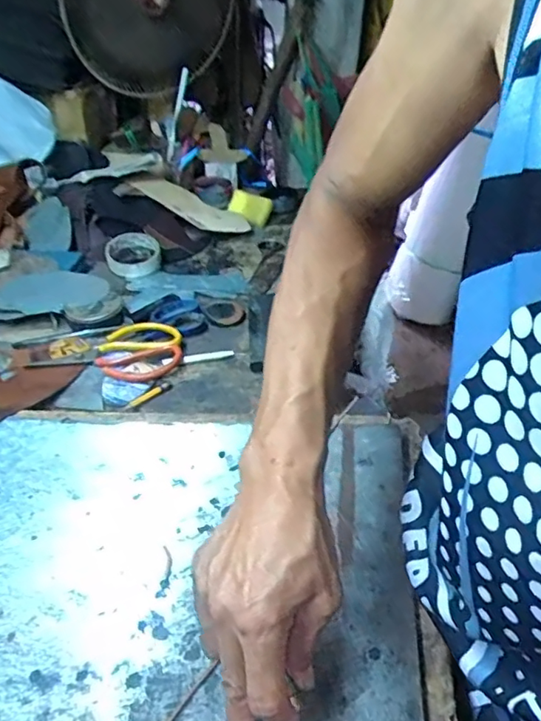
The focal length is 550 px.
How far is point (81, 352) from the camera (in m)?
0.669
